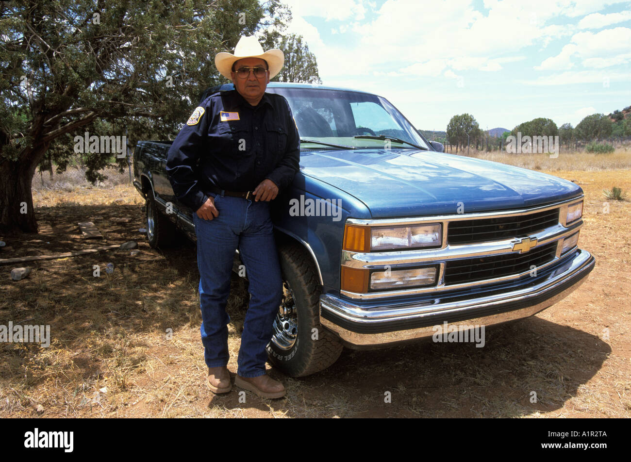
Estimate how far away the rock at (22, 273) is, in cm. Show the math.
Edges: (10, 273), (30, 271)
Physical span ≈ 22.4 cm
Span in the image = √((30 - 10)² + (273 - 271)²) = 20 px
Focal length ≈ 440 px
Distance from the camera = focal length · physical span / span in the image = 440 · 22.4 / 20 = 492.8 cm
